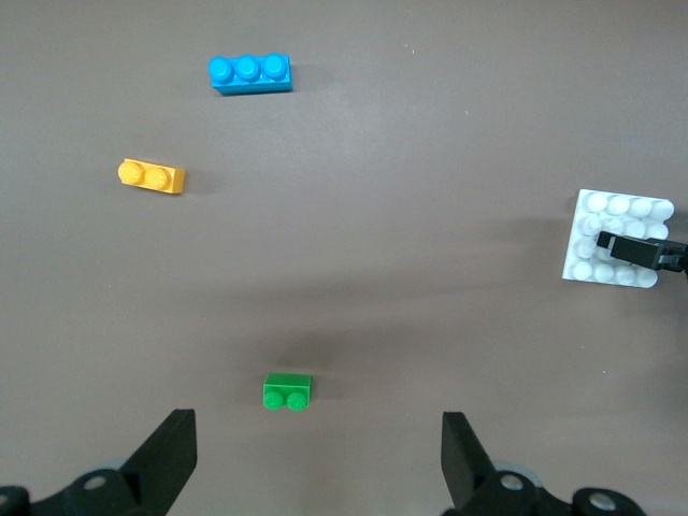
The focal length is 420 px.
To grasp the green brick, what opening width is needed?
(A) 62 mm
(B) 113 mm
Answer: A
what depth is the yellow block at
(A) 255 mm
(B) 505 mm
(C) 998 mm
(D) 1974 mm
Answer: B
